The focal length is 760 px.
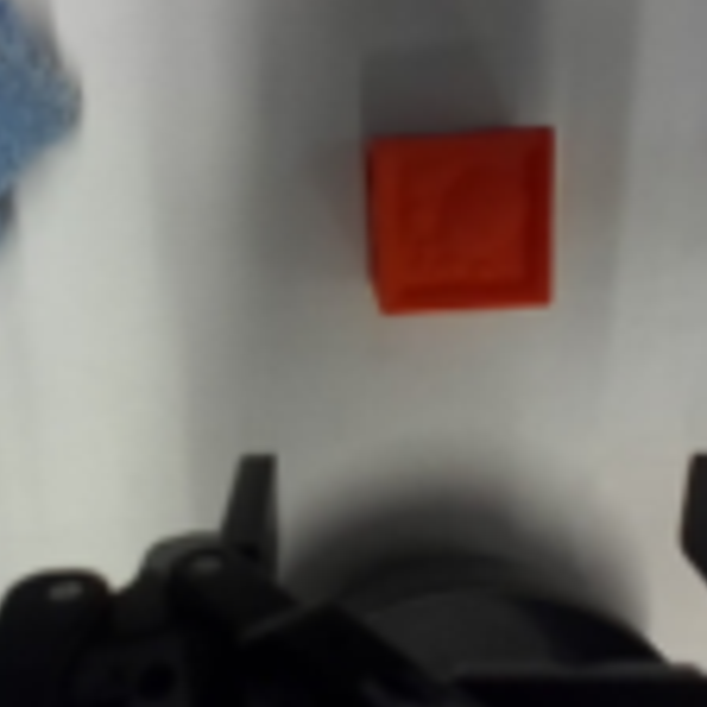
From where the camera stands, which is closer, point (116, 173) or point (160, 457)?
point (116, 173)

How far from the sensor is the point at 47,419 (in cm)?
30.3

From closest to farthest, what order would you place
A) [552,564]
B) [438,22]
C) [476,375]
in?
[438,22], [476,375], [552,564]

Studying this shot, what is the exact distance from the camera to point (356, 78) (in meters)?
0.276

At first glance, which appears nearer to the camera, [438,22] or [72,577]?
[72,577]

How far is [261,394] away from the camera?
11.90 inches

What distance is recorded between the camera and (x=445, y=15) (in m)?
0.271

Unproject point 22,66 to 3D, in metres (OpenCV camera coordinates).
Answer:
(-0.104, -0.090, 0.240)

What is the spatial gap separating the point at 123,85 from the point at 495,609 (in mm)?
253

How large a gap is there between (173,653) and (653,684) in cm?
6.4

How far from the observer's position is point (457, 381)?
303mm

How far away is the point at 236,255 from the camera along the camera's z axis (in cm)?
28.9

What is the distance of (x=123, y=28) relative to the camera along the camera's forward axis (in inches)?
10.62

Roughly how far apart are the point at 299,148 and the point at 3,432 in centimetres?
16.2

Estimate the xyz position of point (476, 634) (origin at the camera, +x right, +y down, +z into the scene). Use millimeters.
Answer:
(52, 120, 325)

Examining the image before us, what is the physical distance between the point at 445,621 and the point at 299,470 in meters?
0.091

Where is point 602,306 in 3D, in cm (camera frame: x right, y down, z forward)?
(9.7, -1.8, 29.7)

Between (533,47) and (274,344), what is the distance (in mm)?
144

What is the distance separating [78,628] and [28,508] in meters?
0.239

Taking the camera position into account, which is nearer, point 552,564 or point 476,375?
point 476,375

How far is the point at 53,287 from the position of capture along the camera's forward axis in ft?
0.954

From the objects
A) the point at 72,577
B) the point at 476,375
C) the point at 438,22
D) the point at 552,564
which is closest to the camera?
the point at 72,577

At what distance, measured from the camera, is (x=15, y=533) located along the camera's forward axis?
31.4 cm
